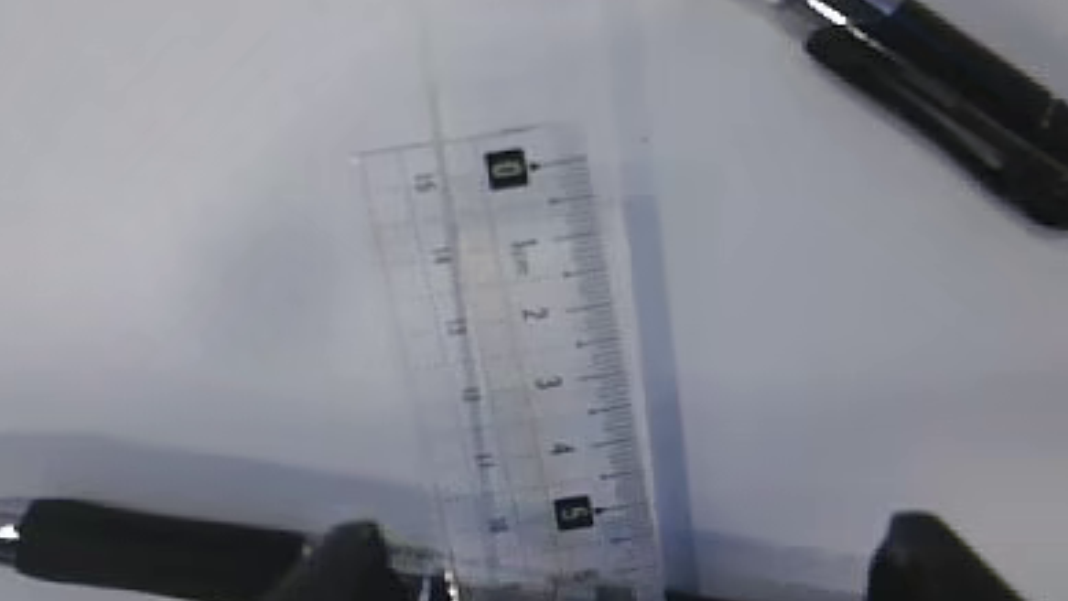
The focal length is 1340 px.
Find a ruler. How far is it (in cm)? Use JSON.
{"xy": [487, 223], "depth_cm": 17.4}
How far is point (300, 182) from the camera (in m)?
0.190
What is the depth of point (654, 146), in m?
0.192
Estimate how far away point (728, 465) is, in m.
0.202
